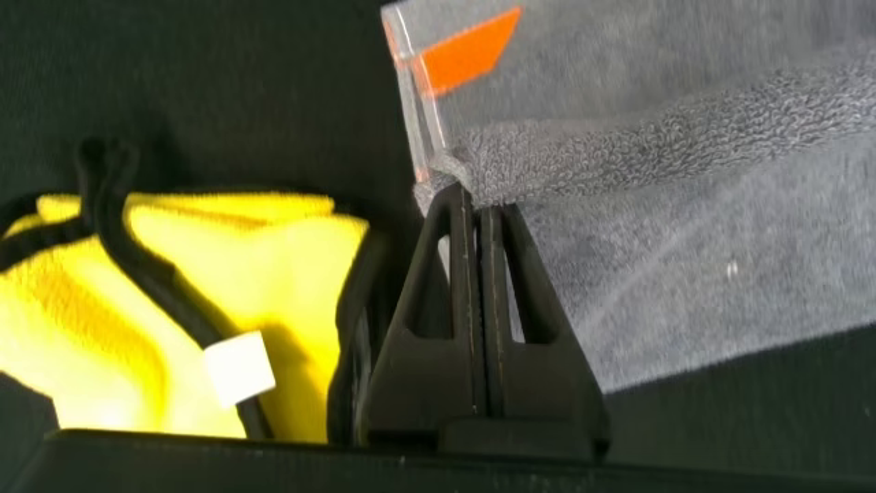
width across the small white tag ... 2 cm
the small white tag distance from viewpoint ... 17 cm
